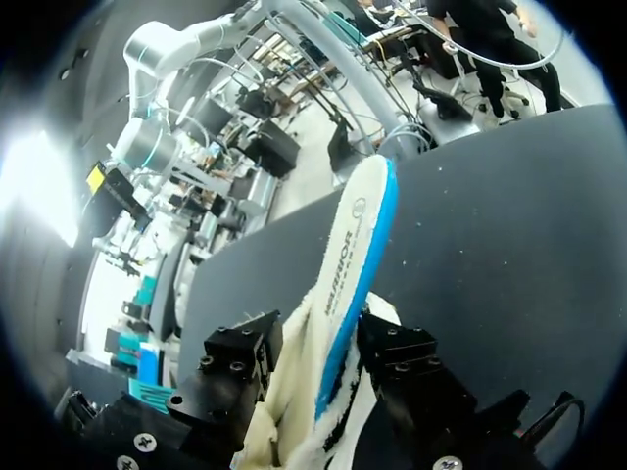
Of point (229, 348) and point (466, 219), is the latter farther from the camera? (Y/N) Y.
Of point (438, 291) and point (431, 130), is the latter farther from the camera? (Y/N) Y.
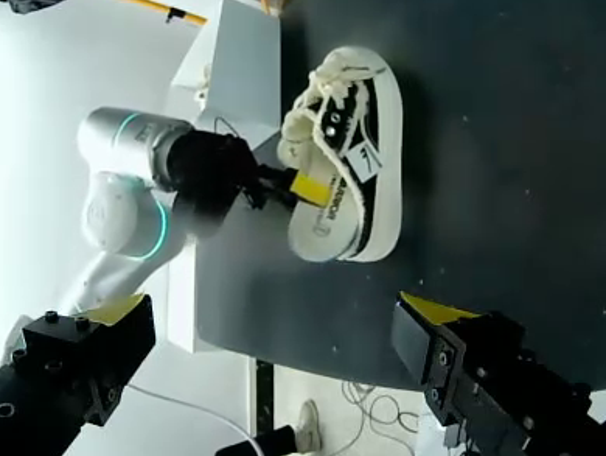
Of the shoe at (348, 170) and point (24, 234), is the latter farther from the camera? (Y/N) Y.
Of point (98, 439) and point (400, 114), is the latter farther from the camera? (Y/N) N.
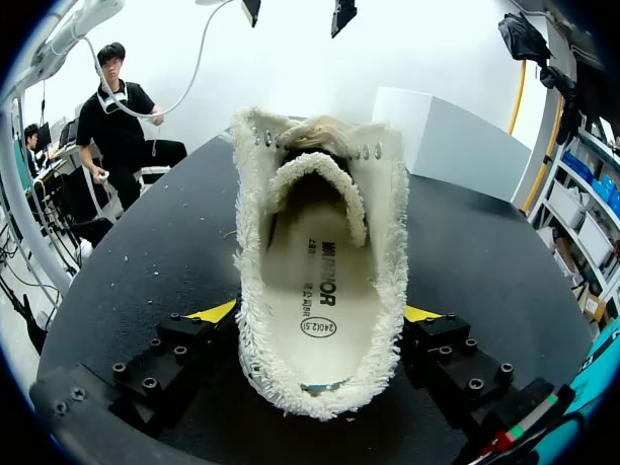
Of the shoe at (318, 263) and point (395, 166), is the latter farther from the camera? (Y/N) N.
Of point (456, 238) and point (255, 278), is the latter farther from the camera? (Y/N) N.
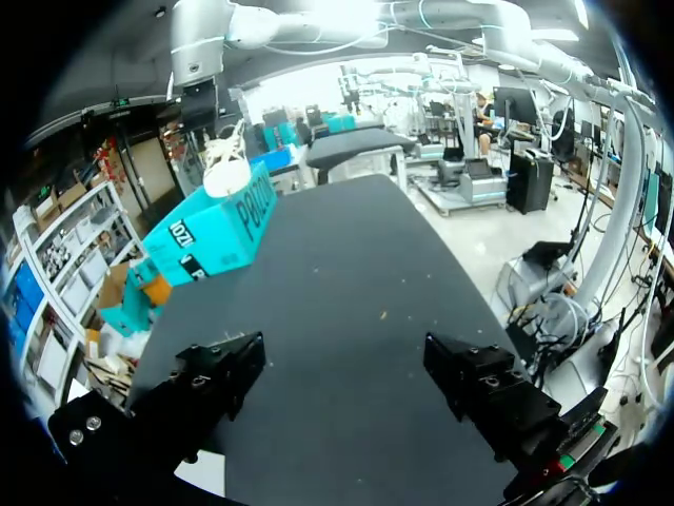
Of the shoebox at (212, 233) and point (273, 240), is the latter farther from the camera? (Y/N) Y.
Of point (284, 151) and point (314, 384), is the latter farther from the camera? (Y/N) N.
